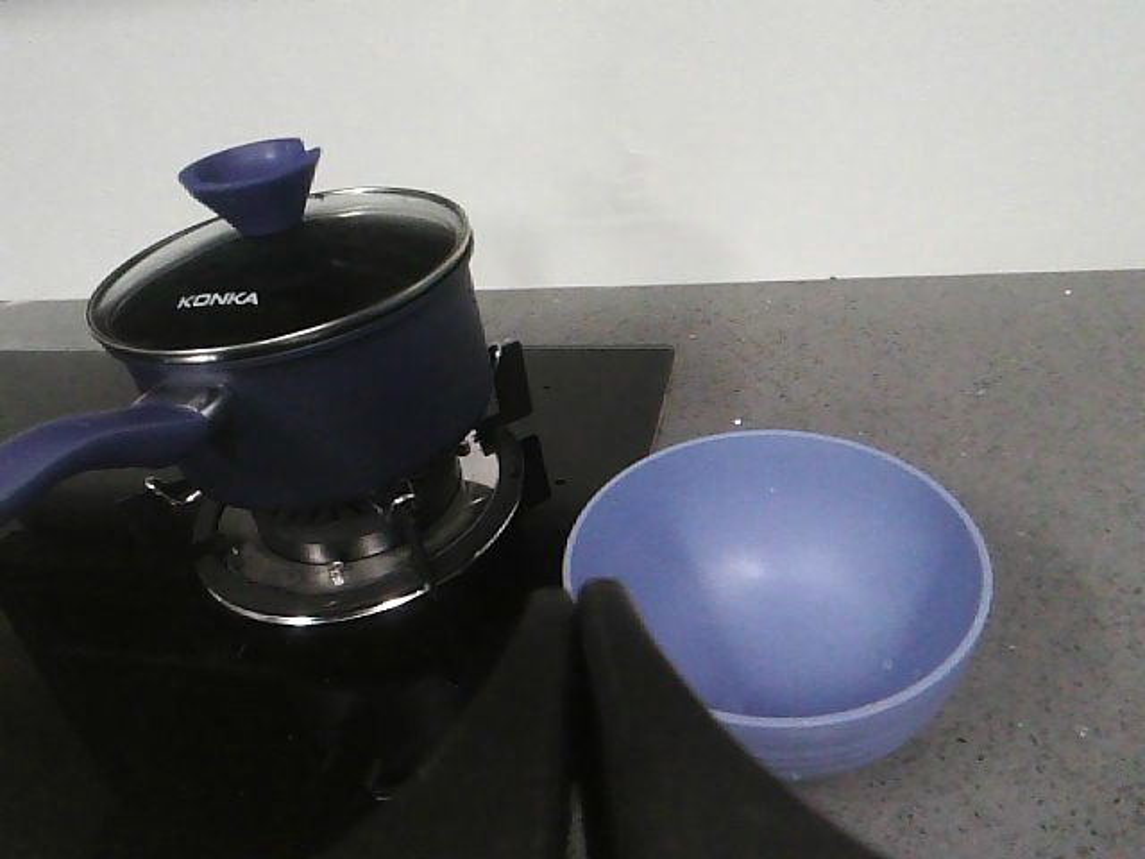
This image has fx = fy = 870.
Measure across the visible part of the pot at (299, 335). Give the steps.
Real size ≈ 16.9 cm
Opposite edges: (233, 149), (248, 506)
Size in the image = √((248 - 233)² + (506 - 149)²) = 357 px
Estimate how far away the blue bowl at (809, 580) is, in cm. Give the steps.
Real size ≈ 14.6 cm
Opposite edges: (660, 452), (941, 704)
Size in the image = √((941 - 660)² + (704 - 452)²) = 377 px
Distance = focal length × real size / size in the image = 870 × 14.6 / 377 = 33.7 cm
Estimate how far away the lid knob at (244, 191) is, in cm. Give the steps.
Real size ≈ 4.9 cm
Opposite edges: (198, 200), (312, 178)
Size in the image = √((312 - 198)² + (200 - 178)²) = 116 px
Distance = focal length × real size / size in the image = 870 × 4.9 / 116 = 36.8 cm
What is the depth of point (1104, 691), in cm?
33.4
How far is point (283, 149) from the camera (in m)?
0.408
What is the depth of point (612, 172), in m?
0.635
